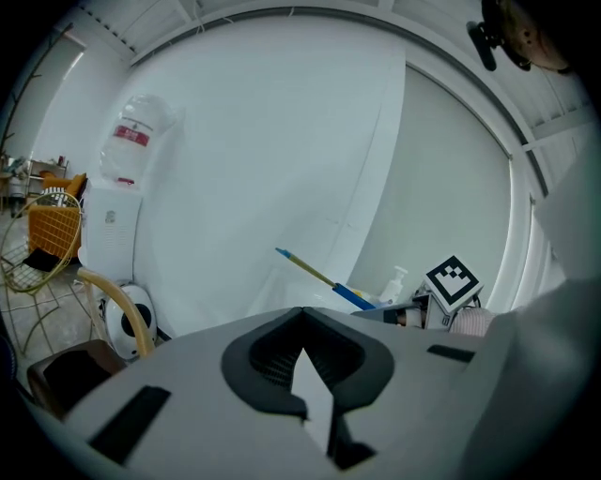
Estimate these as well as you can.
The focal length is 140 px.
[request] Next: pixel (364,284) or pixel (313,294), which is closer to the camera?
[reply] pixel (313,294)
[request] Between pixel (232,158) and pixel (408,250), what's closest to the camera?
[reply] pixel (232,158)
[request] depth of pixel (243,198)
Measure in cm.
[reply] 47.4
